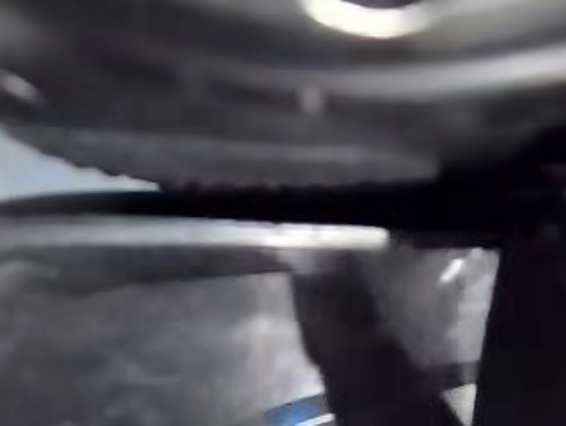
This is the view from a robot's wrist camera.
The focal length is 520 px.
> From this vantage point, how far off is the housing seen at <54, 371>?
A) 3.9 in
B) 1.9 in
A) 3.9 in
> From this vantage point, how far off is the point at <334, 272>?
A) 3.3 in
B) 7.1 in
A) 3.3 in
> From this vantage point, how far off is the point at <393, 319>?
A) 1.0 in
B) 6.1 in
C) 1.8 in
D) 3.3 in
D) 3.3 in
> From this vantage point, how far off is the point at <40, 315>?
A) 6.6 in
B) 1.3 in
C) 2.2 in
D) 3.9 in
D) 3.9 in
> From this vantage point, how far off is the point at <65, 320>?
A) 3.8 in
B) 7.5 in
A) 3.8 in
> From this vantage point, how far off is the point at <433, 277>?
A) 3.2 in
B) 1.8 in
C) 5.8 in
A) 3.2 in
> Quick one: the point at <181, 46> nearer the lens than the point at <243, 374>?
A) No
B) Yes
B) Yes
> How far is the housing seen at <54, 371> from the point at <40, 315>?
0.4 in.
